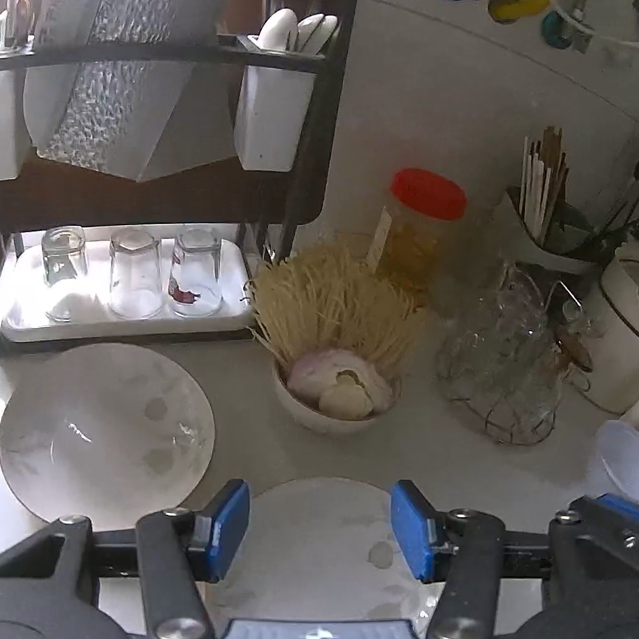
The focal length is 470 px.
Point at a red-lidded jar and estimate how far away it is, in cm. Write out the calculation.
Pixel: (421, 228)
Edges: (380, 217), (443, 245)
Span in the image = sqrt((443 - 380)**2 + (245 - 217)**2) = 69 px
Physical span ~ 8.1 cm
Distance = focal length * physical span / span in the image = 470 * 8.1 / 69 = 55.2 cm
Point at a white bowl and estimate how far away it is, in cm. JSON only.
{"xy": [322, 418], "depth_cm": 38.3}
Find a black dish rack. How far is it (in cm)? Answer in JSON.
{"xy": [134, 193], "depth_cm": 38.5}
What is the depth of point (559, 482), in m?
0.48
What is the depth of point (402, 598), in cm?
34.5
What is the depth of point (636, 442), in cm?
50.8
